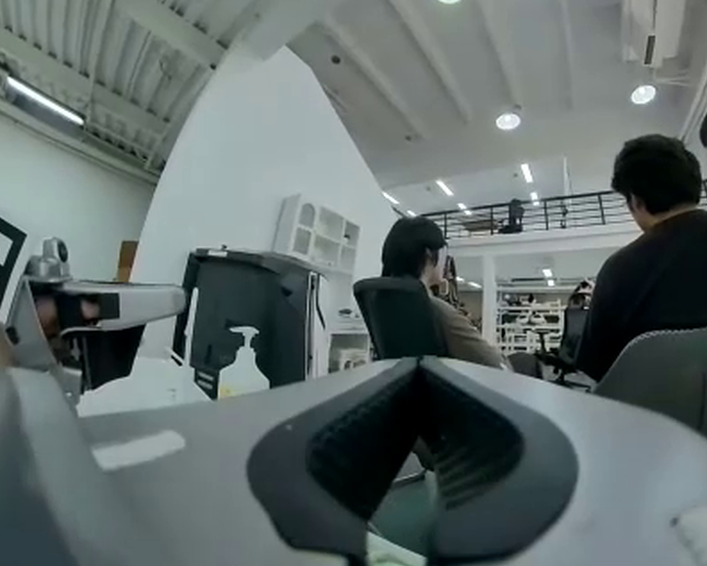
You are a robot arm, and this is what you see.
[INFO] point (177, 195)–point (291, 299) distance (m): 0.82
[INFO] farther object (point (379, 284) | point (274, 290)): point (274, 290)
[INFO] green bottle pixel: Not in this picture
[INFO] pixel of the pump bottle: (238, 363)
